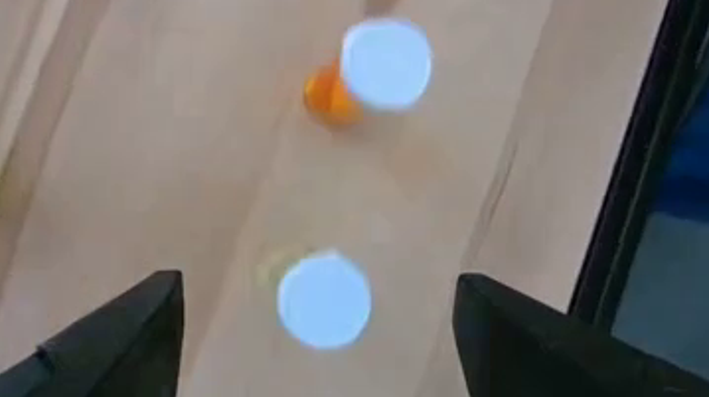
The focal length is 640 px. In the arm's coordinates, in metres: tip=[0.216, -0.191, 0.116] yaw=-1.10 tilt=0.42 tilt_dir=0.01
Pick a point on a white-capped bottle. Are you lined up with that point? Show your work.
White-capped bottle: pixel (324, 303)
Spot straight below the gripper: (229, 250)
Gap right in the picture ≈ 0.019 m
Gap up in the picture ≈ -0.011 m
Picture right, in the arm's axes = (cos(yaw), sin(yaw)) = (cos(-1.10), sin(-1.10)) = (0.454, -0.891)
Picture up, in the arm's axes = (-sin(yaw), cos(yaw)) = (0.891, 0.454)
Move = gap right × picture right + gap up × picture up = 0.019 × (0.454, -0.891) + (-0.011) × (0.891, 0.454) = (-0.001, -0.022) m
Target = tip + move = (0.216, -0.191) + (-0.001, -0.022) = (0.215, -0.213) m
Length of the move = √((-0.001)² + (-0.022)²) = 0.022 m
Lined up (within 0.02 m)? 0.022 ≥ 0.02, so no
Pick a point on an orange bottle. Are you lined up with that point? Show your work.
Orange bottle: pixel (378, 68)
Spot straight below the gripper: (229, 250)
Gap right in the picture ≈ 0.035 m
Gap up in the picture ≈ 0.057 m
Picture right, in the arm's axes = (cos(yaw), sin(yaw)) = (cos(-1.10), sin(-1.10)) = (0.454, -0.891)
Picture up, in the arm's axes = (-sin(yaw), cos(yaw)) = (0.891, 0.454)
Move = gap right × picture right + gap up × picture up = 0.035 × (0.454, -0.891) + 0.057 × (0.891, 0.454) = (0.067, -0.005) m
Target = tip + move = (0.216, -0.191) + (0.067, -0.005) = (0.283, -0.196) m
Length of the move = √(0.067² + (-0.005)²) = 0.067 m
Lined up (within 0.02 m)? 0.067 ≥ 0.02, so no
